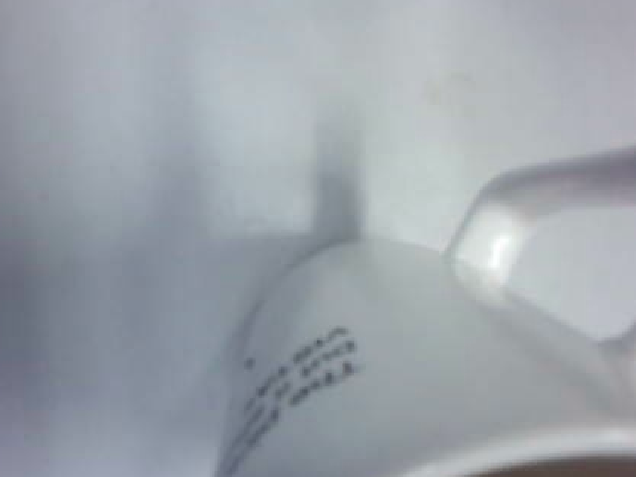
### How far apart are point (x=17, y=288) and point (x=630, y=300) in real space, point to point? Round it.
approx 19 cm

### Give me the depth of point (x=432, y=162). Round it.
It's 21 cm away.

### Depth check: which is nearer the camera, point (x=446, y=29) or point (x=63, y=368)?
Point (x=63, y=368), I think.

### How far do you reckon point (x=328, y=80) is from point (x=432, y=162)? Round it.
My estimate is 4 cm.

### In the actual world, point (x=275, y=124) is how far from point (x=63, y=368)? Round it.
I'd say 9 cm.

### For this image, determine the depth of point (x=17, y=288). Round it.
Close to 17 cm.

### If I'm looking through this camera, how far away is point (x=275, y=124)? Round it.
19 cm.

